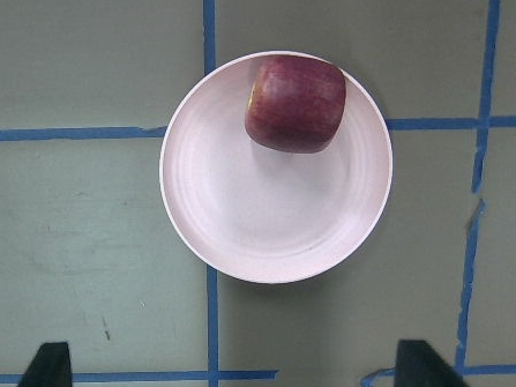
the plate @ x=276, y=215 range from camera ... 0.489 metres.
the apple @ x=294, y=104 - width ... 0.069 metres.
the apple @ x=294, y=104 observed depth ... 0.394 metres.
